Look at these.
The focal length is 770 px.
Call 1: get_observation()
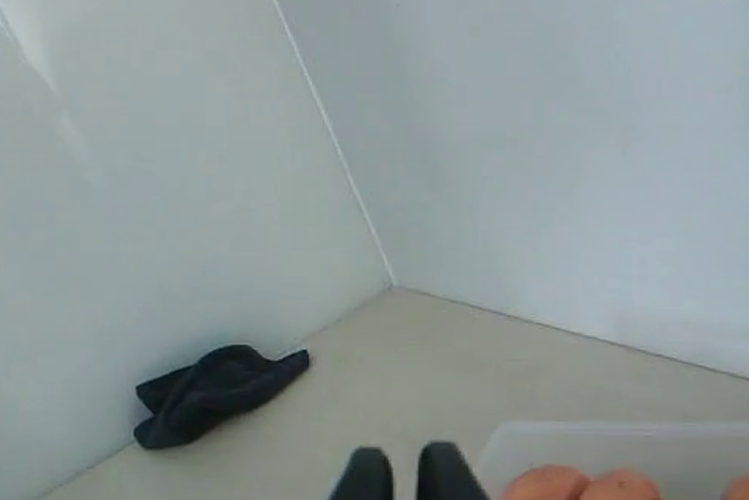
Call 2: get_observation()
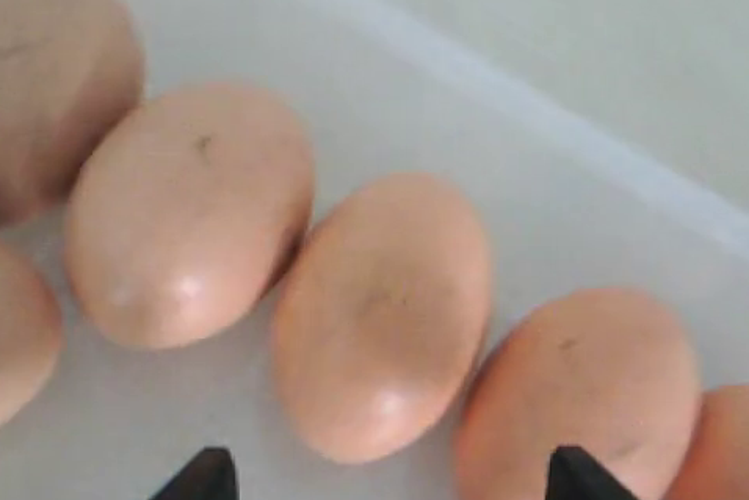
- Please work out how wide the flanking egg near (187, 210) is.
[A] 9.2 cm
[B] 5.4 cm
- [B] 5.4 cm
